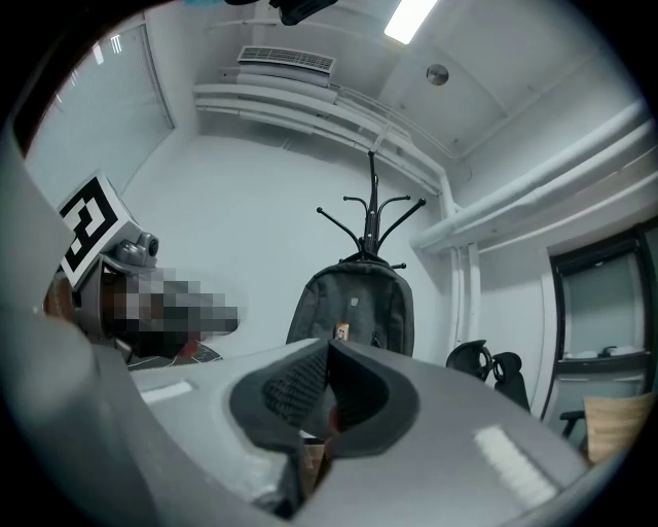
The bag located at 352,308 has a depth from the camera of 0.38 m.
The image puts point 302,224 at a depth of 1.24 m.
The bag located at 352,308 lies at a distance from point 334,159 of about 1.71 m.
